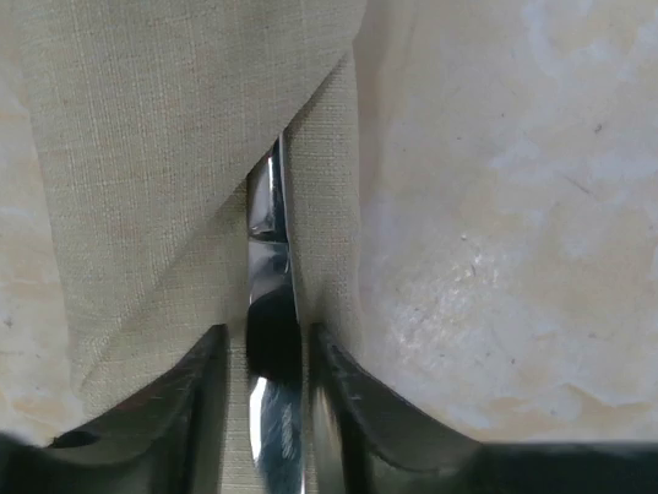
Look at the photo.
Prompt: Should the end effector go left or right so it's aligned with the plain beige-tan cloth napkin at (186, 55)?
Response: Left

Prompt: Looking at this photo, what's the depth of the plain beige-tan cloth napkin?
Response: Roughly 118 millimetres

